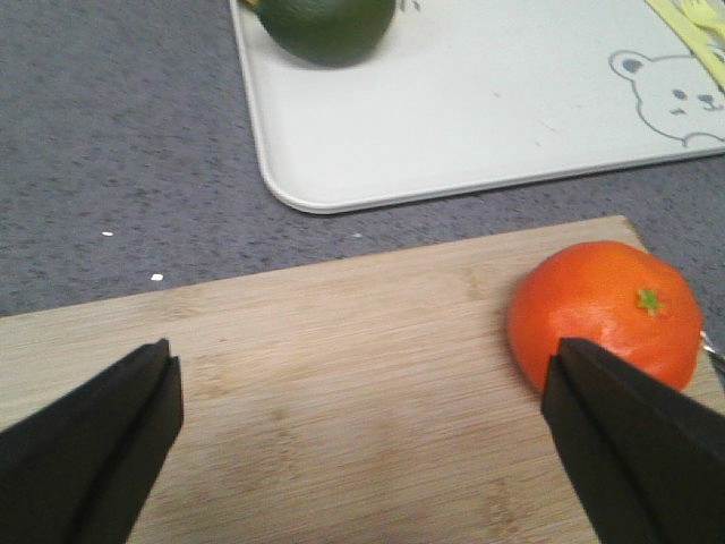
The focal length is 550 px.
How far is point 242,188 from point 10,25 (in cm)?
21.5

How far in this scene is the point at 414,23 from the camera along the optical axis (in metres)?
0.410

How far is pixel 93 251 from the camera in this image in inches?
10.91

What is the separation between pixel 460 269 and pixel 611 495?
191mm

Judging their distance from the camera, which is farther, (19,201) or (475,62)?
(475,62)

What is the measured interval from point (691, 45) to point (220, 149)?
35.2 centimetres

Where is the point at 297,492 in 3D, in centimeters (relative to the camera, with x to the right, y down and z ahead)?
(-2.5, 9.2, 21.0)

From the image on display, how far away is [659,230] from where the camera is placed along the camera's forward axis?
317mm

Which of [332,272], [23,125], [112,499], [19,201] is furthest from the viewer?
[23,125]

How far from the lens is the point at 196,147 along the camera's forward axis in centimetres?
32.4

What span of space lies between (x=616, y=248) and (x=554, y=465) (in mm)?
91

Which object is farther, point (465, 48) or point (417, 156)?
point (465, 48)

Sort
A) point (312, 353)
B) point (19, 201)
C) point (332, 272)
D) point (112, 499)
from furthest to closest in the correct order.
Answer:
1. point (19, 201)
2. point (332, 272)
3. point (312, 353)
4. point (112, 499)

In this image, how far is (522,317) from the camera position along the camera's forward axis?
225mm

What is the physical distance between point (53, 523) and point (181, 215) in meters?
0.240

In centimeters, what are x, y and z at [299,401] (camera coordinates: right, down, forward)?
(-2.6, 6.4, 22.9)

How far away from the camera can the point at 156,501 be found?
0.204 meters

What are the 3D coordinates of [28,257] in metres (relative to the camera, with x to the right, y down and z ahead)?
(-0.162, 0.005, 0.272)

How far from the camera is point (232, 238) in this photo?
0.948 feet

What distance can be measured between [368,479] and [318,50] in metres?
0.253

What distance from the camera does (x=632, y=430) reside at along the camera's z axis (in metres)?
0.078

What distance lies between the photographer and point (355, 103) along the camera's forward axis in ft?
1.162

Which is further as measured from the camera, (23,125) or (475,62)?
(475,62)
